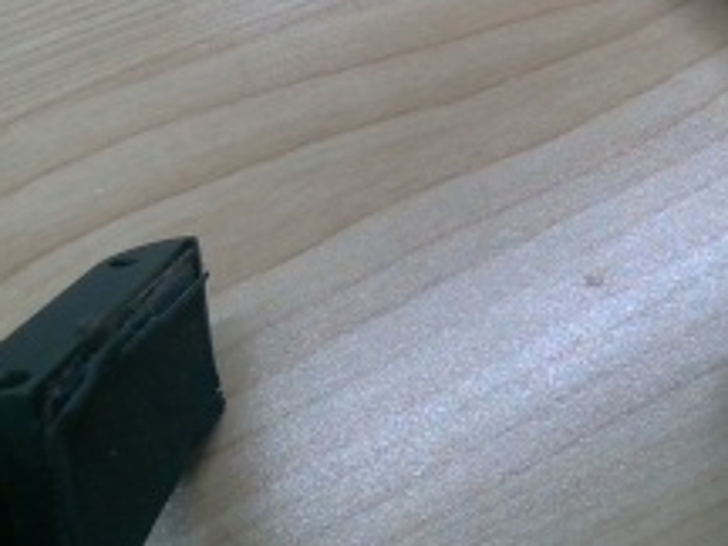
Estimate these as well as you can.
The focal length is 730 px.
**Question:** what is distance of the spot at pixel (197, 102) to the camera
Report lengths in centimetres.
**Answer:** Approximately 13.1 cm.

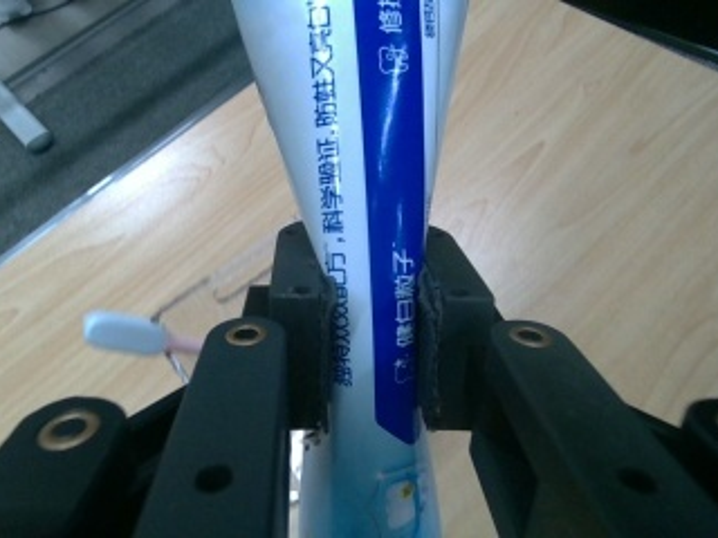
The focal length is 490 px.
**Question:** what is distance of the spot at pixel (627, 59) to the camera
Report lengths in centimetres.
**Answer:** Approximately 41.3 cm.

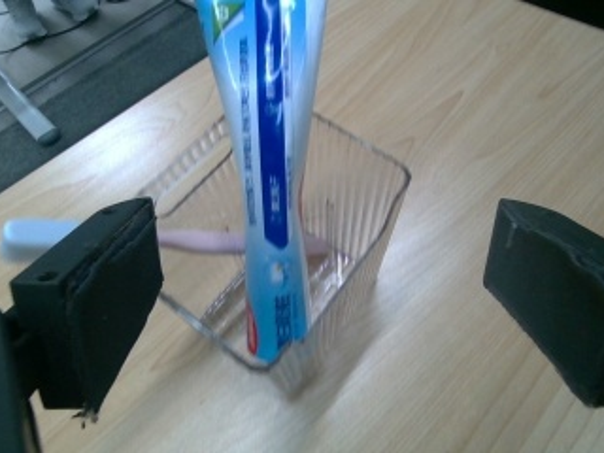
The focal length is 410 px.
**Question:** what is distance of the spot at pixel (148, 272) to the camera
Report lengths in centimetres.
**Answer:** Approximately 9.2 cm.

